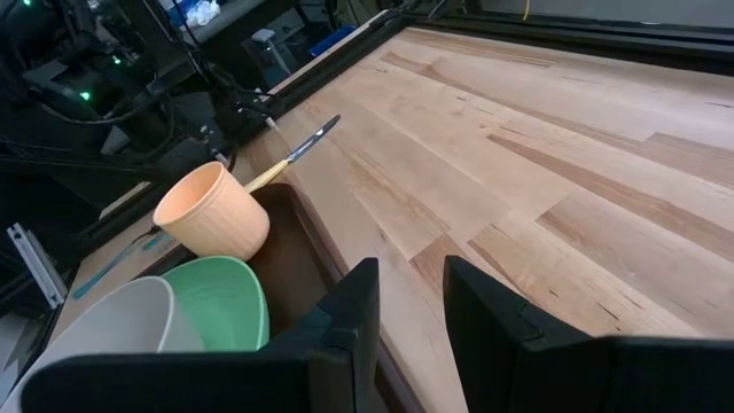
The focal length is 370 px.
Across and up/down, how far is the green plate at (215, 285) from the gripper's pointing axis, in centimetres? Left 16.9 cm, down 14.5 cm
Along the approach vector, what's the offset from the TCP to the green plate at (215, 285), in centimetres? Around 22.1 cm
